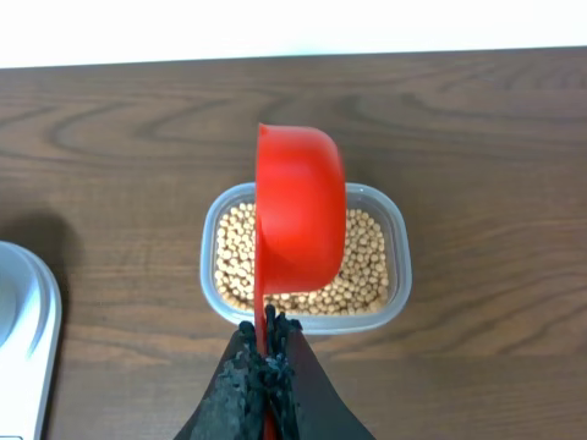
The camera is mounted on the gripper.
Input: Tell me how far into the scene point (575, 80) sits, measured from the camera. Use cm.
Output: 49 centimeters
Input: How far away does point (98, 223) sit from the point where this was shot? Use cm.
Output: 38 centimeters
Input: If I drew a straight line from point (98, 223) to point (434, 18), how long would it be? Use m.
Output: 0.43 meters
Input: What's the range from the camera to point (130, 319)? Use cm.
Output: 35 centimeters
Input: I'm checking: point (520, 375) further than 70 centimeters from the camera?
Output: nope
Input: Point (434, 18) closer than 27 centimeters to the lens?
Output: nope
